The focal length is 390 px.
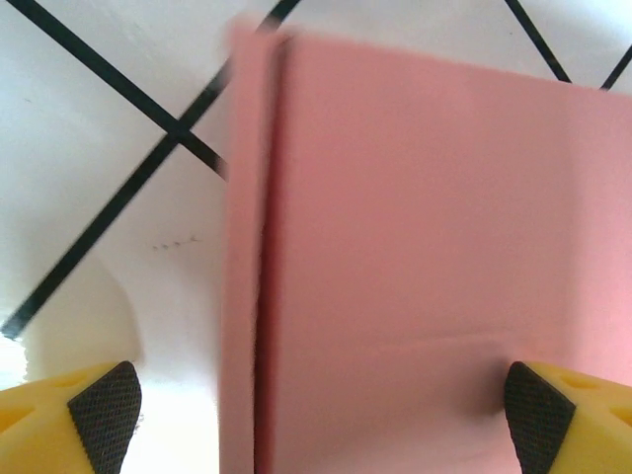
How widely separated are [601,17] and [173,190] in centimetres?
15.5

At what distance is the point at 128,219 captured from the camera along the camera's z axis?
9.7cm

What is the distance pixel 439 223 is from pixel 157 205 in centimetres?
7.0

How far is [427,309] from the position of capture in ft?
0.29

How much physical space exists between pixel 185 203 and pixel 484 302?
0.08 m

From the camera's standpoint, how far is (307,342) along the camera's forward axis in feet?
0.25

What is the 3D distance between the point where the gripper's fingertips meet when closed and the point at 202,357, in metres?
0.04

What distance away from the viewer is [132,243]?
98 mm

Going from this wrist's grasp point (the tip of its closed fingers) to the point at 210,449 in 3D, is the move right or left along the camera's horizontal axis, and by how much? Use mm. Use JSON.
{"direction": "left", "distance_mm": 32}

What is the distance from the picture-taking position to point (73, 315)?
0.10m

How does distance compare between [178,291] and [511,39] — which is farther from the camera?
[511,39]

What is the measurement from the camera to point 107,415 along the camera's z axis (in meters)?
0.08

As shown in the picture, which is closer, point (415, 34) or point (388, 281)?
point (388, 281)

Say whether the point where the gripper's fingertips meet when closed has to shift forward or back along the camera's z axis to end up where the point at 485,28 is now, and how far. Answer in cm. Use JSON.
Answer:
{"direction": "forward", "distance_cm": 2.7}

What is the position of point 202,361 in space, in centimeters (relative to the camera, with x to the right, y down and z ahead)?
(-3.1, 3.4, 10.9)

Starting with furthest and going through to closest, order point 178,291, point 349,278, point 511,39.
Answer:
1. point 511,39
2. point 178,291
3. point 349,278

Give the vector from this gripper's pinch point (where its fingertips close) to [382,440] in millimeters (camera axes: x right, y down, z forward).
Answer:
(14, 10, -8)

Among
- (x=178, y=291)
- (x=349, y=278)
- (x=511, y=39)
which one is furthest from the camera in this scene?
(x=511, y=39)

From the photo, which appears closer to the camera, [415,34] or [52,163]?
[52,163]

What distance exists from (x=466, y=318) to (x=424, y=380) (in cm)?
1.8

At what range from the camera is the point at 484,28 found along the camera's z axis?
12.1 cm

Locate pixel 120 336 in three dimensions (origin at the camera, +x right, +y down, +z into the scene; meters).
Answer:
(-0.050, 0.025, 0.101)

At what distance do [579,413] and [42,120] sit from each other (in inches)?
4.89

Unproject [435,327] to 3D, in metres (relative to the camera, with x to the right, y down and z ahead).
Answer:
(0.028, 0.020, 0.090)

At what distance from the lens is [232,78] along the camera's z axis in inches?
3.88

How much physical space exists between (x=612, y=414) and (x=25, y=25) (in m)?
0.14

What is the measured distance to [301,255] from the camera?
0.261 ft
